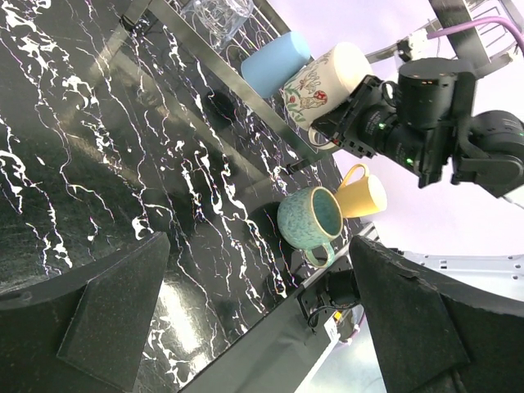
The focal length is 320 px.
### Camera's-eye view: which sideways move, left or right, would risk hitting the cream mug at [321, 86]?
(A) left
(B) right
B

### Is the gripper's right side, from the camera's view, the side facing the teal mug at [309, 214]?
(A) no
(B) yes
B

